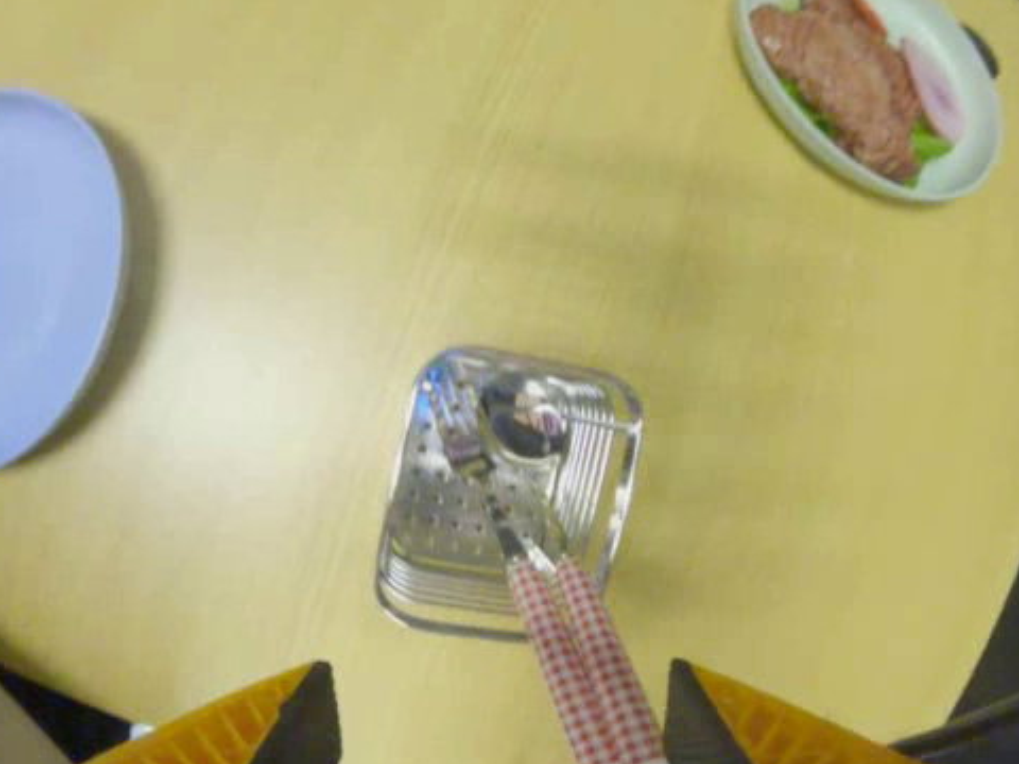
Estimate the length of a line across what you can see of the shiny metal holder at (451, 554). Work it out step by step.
True span ≈ 11.3 cm
Edges: (393, 477), (624, 521)
Span in the image = sqrt((624 - 393)^2 + (521 - 477)^2) = 235 px
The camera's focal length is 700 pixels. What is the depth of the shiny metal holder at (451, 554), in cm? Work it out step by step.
Distance from the camera = focal length * true span / span in the image = 700 * 11.3 / 235 = 33.7 cm
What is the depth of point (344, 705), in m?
0.319
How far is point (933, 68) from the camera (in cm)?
33.6
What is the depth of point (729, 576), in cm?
34.5
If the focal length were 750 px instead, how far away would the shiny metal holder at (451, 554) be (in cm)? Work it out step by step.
Distance from the camera = focal length * true span / span in the image = 750 * 11.3 / 235 = 36.1 cm
